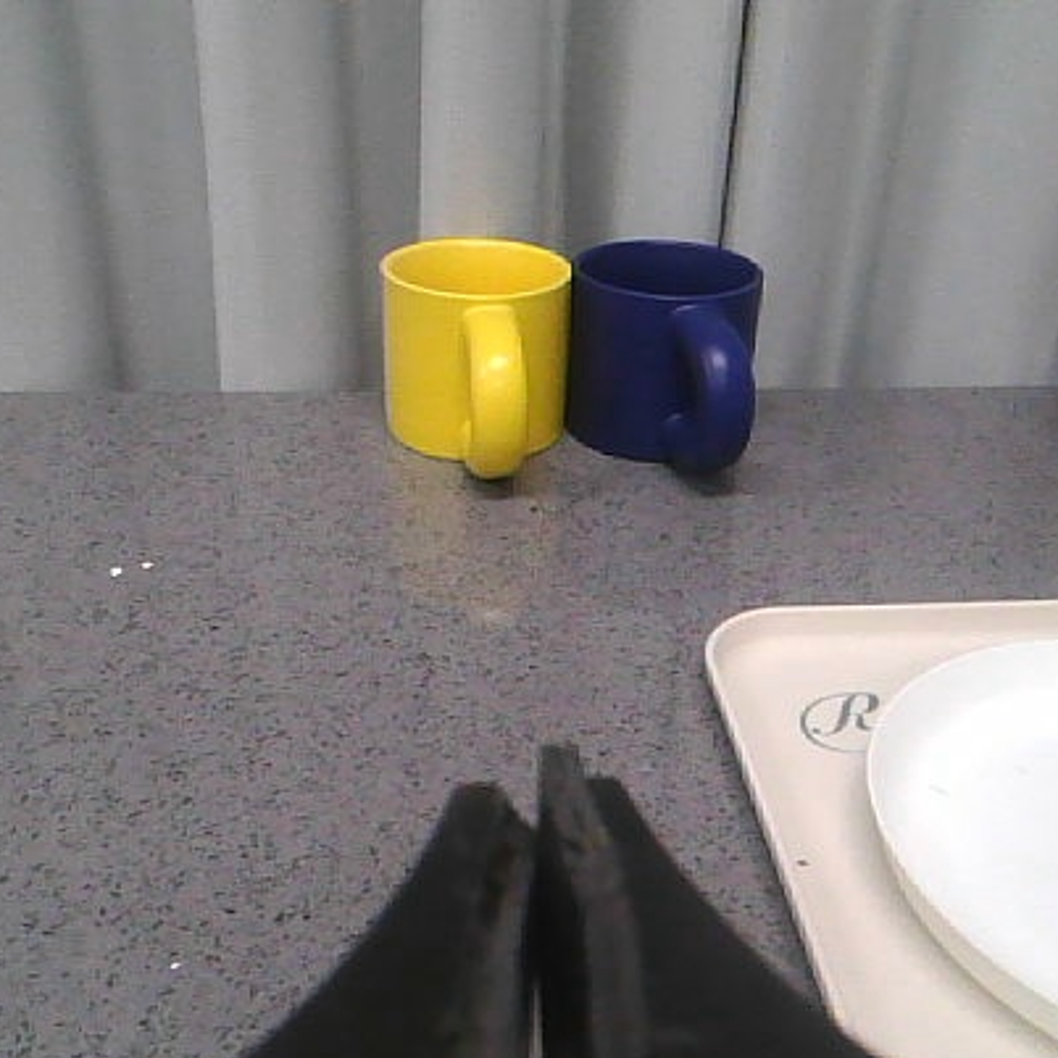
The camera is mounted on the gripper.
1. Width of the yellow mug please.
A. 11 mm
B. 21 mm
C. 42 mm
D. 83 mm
D.
